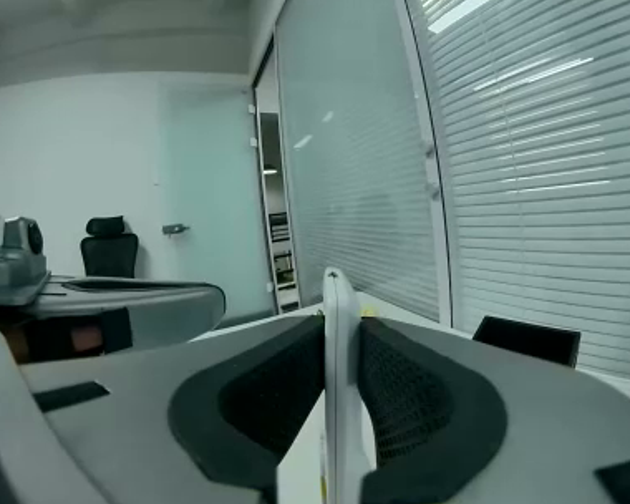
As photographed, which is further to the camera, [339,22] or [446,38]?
[339,22]

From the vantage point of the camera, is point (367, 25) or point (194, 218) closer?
point (367, 25)

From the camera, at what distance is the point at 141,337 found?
0.115 m

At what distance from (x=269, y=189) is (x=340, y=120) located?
167.9cm

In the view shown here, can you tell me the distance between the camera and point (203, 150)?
6.954 ft

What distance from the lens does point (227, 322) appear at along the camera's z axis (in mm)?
2428

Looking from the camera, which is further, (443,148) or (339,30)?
(339,30)

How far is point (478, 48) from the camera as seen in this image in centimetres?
31.8

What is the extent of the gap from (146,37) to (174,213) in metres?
1.852

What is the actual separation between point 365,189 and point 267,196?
70.20 inches

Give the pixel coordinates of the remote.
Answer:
[337, 418]

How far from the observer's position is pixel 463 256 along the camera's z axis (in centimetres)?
50.2

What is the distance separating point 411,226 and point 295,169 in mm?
870

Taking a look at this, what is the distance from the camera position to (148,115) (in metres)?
1.890

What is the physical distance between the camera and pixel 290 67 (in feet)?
3.756

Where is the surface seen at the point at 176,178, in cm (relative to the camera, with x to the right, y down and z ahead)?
(-126.7, -61.9, 207.4)

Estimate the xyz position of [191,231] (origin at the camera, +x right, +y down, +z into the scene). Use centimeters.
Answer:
(-112.3, -15.8, 219.0)

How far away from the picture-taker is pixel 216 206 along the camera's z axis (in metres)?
2.243
